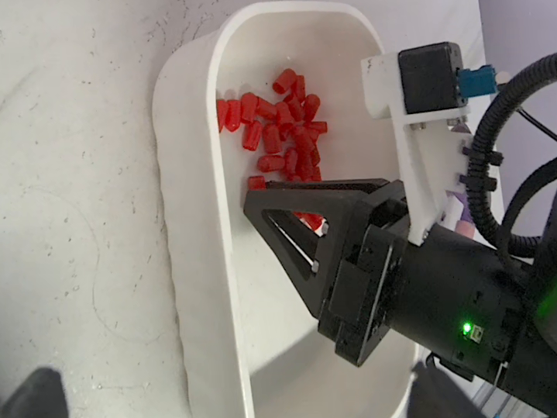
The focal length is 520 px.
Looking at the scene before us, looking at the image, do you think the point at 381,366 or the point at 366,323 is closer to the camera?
the point at 366,323

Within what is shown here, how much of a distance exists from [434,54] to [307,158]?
13.5 cm

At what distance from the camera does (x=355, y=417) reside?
357 mm

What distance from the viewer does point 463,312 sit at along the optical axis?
0.258 meters

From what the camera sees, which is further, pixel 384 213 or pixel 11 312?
pixel 384 213

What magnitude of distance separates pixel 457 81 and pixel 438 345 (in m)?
0.118

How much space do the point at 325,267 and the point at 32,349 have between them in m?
0.146

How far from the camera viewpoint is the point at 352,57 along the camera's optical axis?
0.346m

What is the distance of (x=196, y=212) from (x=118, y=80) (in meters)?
0.079

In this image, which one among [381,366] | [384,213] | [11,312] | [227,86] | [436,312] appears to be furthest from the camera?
[381,366]

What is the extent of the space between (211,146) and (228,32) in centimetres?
5.1

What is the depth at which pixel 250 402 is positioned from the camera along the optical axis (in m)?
0.262

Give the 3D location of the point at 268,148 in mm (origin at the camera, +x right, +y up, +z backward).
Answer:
(-8, 40, -349)

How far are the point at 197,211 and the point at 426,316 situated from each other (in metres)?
0.119

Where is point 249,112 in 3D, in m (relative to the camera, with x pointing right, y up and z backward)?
(-0.019, 0.059, -0.327)

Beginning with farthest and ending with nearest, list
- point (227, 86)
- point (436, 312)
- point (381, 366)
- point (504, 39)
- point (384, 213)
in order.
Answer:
point (504, 39)
point (381, 366)
point (227, 86)
point (384, 213)
point (436, 312)

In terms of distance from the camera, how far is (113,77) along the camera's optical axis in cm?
26.6

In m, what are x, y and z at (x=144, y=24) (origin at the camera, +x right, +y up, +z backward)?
(-0.076, 0.097, -0.277)

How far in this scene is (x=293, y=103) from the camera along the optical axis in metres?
0.358

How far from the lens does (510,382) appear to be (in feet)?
0.836

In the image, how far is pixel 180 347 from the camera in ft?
1.033

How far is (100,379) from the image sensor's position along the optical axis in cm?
27.8
